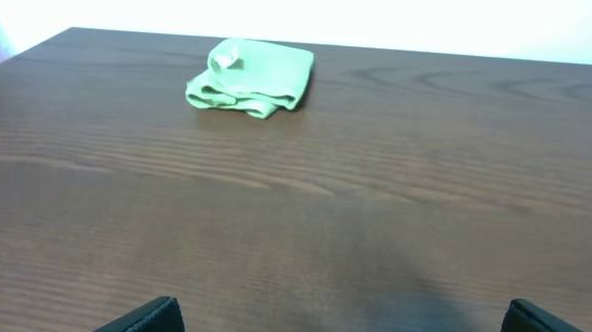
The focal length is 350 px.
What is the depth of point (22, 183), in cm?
32.3
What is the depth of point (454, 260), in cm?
27.6
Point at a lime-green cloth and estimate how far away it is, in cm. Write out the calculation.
Location: (254, 78)
Endpoints: (206, 71), (304, 86)
Apparent span = sqrt((304 - 206)**2 + (86 - 71)**2) = 99 px
Real span ~ 11.7 cm
Distance from the camera = focal length * real span / apparent span = 350 * 11.7 / 99 = 41.4 cm
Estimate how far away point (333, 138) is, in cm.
38.9
